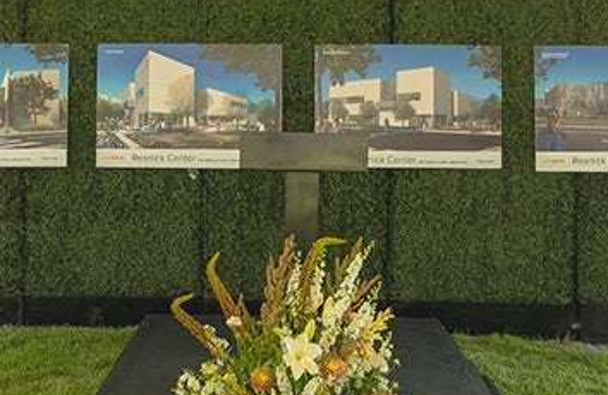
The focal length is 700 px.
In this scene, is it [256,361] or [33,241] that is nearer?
[256,361]

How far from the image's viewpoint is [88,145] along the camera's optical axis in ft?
15.6

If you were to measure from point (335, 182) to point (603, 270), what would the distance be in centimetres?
192

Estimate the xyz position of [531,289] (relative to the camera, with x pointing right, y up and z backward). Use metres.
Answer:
(1.55, -0.62, -4.77)

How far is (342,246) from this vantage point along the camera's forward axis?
4.72 meters

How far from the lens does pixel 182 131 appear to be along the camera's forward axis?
465 cm

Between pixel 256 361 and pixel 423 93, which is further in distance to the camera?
pixel 423 93

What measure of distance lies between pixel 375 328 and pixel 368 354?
0.36 feet

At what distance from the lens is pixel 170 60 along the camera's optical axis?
4638 millimetres

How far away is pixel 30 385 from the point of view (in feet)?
12.1

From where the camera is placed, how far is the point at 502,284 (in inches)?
188

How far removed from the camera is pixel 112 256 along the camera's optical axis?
4.82 metres

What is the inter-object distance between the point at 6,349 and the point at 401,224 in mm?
2605

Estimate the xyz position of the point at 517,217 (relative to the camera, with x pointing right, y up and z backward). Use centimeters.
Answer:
(146, -13, -472)

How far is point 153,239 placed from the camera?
4.79 meters

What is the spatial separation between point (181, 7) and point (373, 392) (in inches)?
120

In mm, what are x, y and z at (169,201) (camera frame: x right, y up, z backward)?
(-918, -25, -4771)

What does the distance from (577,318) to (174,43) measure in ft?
10.9

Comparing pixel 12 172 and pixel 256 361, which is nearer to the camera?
pixel 256 361

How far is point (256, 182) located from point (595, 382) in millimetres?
2386

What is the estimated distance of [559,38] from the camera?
4632 millimetres
